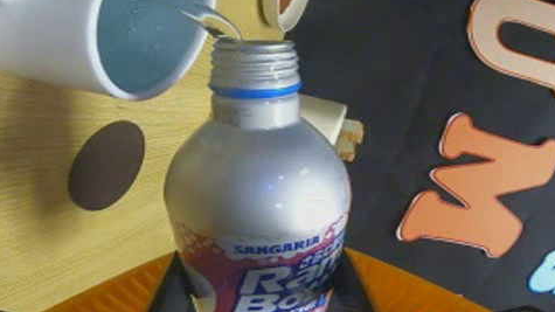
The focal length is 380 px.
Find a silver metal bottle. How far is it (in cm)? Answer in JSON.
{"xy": [255, 178], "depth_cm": 10.5}
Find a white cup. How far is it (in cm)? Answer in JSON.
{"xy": [54, 8], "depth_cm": 11.1}
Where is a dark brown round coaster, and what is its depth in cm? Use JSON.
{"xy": [106, 164], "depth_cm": 32.2}
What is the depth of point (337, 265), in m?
0.14
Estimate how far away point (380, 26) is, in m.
0.77
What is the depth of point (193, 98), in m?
0.45
